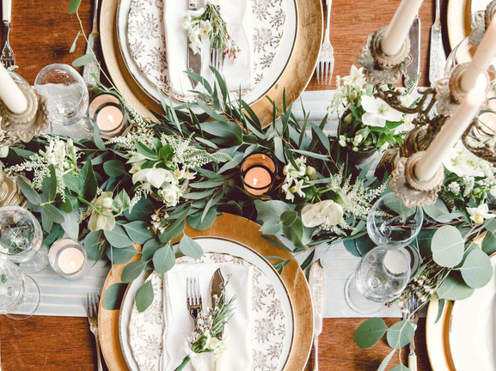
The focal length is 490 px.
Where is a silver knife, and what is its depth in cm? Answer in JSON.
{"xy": [413, 51], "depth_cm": 74.6}
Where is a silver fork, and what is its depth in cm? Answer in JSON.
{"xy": [193, 298], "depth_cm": 72.7}
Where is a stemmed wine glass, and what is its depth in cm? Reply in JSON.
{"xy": [5, 289], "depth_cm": 73.7}
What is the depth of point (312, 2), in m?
0.757
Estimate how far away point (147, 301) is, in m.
0.705
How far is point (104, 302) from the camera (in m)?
0.719
